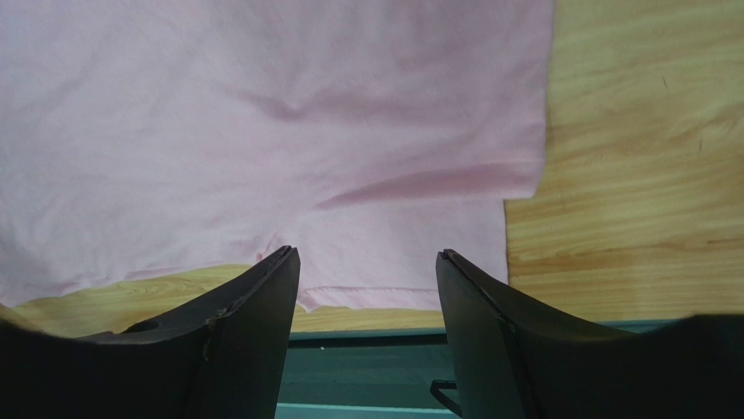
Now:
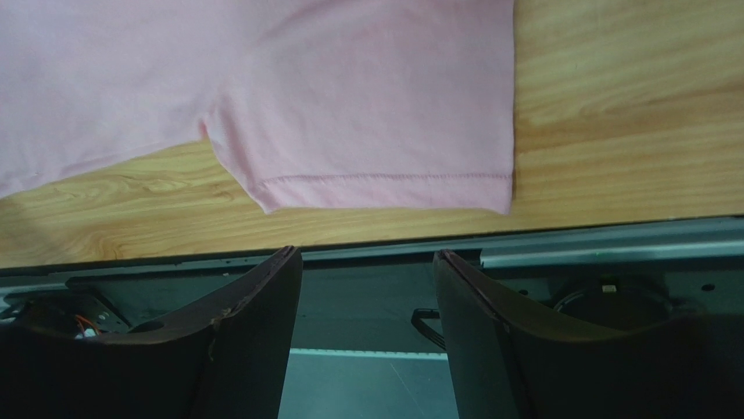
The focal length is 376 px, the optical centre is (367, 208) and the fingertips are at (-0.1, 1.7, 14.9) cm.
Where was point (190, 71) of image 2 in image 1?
[251, 221]
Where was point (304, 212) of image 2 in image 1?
[339, 309]
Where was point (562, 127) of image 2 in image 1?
[544, 262]
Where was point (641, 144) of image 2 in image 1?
[603, 274]
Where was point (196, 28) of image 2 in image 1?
[259, 197]
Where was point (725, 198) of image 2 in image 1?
[669, 308]
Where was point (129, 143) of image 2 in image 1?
[192, 259]
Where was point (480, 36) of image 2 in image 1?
[480, 210]
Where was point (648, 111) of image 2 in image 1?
[606, 255]
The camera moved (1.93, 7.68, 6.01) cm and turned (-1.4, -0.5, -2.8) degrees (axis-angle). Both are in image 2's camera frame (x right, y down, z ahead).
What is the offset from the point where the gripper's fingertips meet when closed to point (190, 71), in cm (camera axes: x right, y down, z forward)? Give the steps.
Same point in image 1: (251, 221)
Lens distortion: small
With the camera's turn undone = (251, 221) rotated by (1.4, 0.5, 2.8) degrees = (254, 206)
Shift in y = 206 - 71 = 135 px
Pixels from centre = 206 - 208 = -2 px
Depth = (focal length · move down - pixels from centre · move ahead) / shift = (376 · 7.68 - (-2) · 6.01) / 135 = (2887.68 - (-12.02)) / 135 = 2899.7 / 135 = 21.5 cm
Right of the camera = (x - centre x) · depth / focal length = (190 - 367) · 21.5 / 376 = -10.1 cm
Down from the camera = (y - centre y) · depth / focal length = (71 - 208) · 21.5 / 376 = -7.8 cm
Offset = (right, down, depth) - fingertips = (-10.1, -7.8, 21.5) - (-0.1, 1.7, 14.9) = (-10.0, -9.5, 6.6) cm
Is that point where the fingertips would close? no
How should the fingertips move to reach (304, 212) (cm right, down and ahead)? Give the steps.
Same point in image 1: (339, 309)
Lens distortion: small
With the camera's turn undone = (339, 309) rotated by (1.4, 0.5, 2.8) degrees = (338, 298)
Shift in y = 298 - 212 = 86 px
Pixels from centre = 298 - 208 = 90 px
Depth = (focal length · move down - pixels from centre · move ahead) / shift = (376 · 7.68 - 90 · 6.01) / 86 = (2887.68 - 540.9) / 86 = 2346.78 / 86 = 27.3 cm
Right of the camera = (x - centre x) · depth / focal length = (304 - 367) · 27.3 / 376 = -4.6 cm
Down from the camera = (y - centre y) · depth / focal length = (212 - 208) · 27.3 / 376 = 0.3 cm
Offset = (right, down, depth) - fingertips = (-4.6, 0.3, 27.3) - (-0.1, 1.7, 14.9) = (-4.5, -1.4, 12.4) cm
Is that point where the fingertips would close? no
